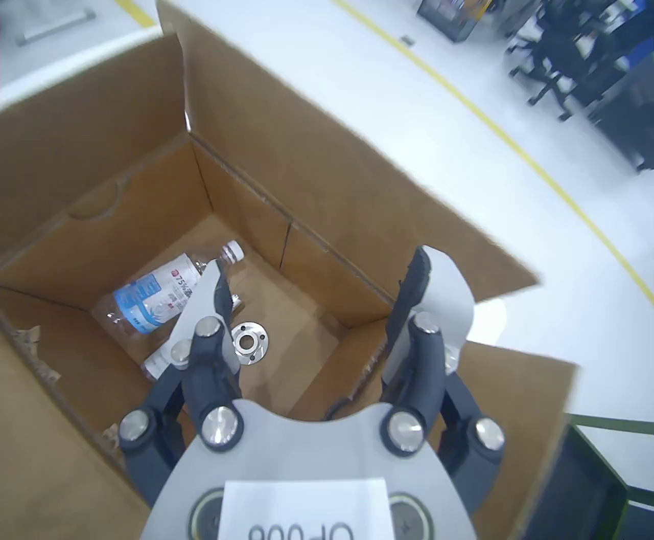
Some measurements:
less depth (the metal flange near (249, 342) vs pixel (540, 331))	The metal flange near (249, 342).
pixel (493, 222) distance to camera	1407 millimetres.
camera depth of pixel (539, 98)	1922 millimetres.
pixel (564, 113) distance from lens	1975 millimetres.
pixel (426, 262) distance from lens	93 millimetres.
camera-to-pixel (67, 251) distance	233 millimetres.
pixel (410, 341) z distance from camera	78 millimetres.
measured distance the metal flange near (249, 342) to pixel (540, 331)	1601 millimetres.
